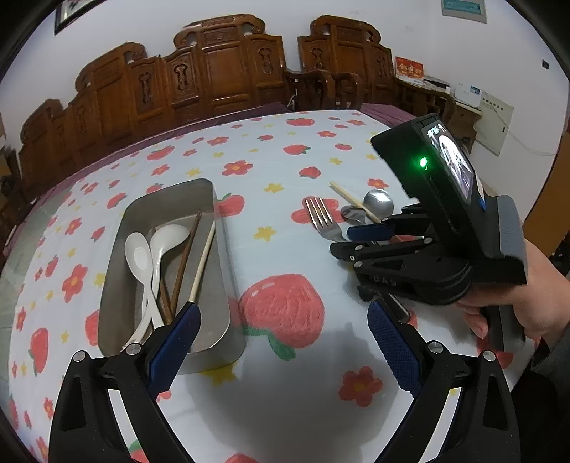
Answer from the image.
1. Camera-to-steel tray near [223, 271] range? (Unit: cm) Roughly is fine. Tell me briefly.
I'd say 16 cm.
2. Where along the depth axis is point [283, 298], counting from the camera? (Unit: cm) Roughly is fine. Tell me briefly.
Around 20 cm.
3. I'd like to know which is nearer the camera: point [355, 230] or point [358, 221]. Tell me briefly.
Point [355, 230].
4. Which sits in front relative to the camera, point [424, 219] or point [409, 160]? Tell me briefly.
Point [409, 160], I think.
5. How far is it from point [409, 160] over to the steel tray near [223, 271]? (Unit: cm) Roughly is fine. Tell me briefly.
About 15 cm.
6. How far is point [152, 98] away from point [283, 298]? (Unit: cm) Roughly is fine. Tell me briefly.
It's about 132 cm.
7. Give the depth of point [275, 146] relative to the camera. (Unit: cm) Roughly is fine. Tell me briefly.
Estimated at 42 cm.
